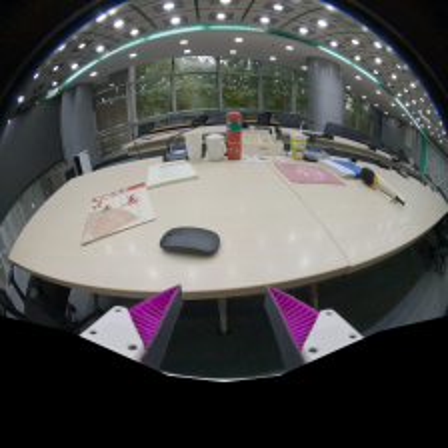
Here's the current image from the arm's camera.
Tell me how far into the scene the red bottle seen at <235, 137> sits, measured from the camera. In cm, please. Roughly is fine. 70 cm, roughly.
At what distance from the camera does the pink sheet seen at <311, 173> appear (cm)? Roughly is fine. It's about 64 cm away.
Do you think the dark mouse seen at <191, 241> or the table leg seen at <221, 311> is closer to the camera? Should be the dark mouse.
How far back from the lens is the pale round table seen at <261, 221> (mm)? It's 377 mm away.
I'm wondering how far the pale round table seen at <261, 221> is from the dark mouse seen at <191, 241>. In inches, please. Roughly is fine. Straight line: 6 in.
